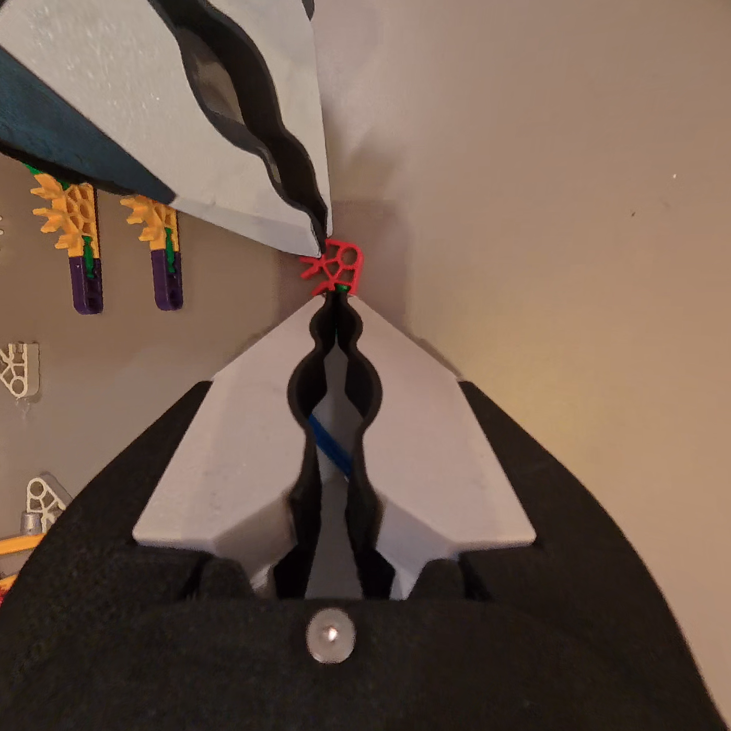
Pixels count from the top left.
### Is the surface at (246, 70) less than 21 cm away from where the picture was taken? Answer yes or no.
yes

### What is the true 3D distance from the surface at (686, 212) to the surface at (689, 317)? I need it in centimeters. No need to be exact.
Around 3 cm, point to point.

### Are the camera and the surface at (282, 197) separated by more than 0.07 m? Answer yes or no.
yes

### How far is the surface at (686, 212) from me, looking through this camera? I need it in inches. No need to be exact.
Roughly 6 in from the viewpoint.

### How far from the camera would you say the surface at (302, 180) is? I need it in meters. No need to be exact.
About 0.13 m.

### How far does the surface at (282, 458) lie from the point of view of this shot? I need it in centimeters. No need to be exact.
The depth is 8 cm.

